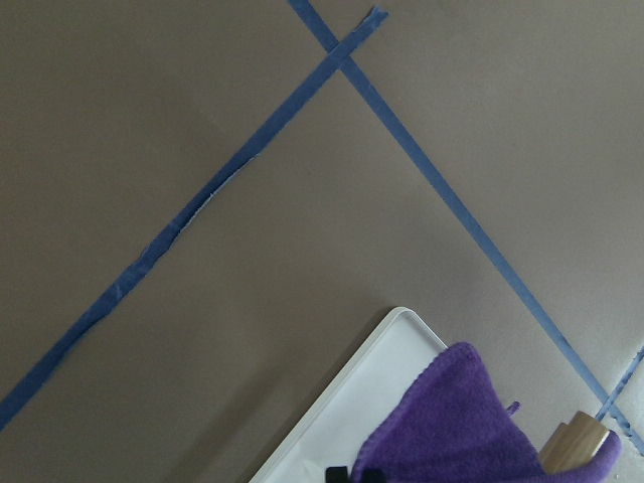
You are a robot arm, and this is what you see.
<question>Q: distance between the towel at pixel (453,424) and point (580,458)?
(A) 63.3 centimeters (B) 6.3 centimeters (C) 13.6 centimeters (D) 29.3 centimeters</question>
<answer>(B)</answer>
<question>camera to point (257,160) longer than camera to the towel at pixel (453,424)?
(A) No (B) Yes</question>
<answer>(B)</answer>
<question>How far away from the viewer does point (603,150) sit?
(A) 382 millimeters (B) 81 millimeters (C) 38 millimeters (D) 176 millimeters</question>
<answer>(A)</answer>
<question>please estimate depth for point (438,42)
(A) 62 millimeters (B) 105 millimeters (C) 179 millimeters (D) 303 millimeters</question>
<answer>(D)</answer>
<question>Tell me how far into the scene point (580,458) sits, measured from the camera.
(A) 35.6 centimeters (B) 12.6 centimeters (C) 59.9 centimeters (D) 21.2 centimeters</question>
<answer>(D)</answer>
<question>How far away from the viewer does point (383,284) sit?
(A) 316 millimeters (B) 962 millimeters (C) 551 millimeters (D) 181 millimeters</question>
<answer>(A)</answer>
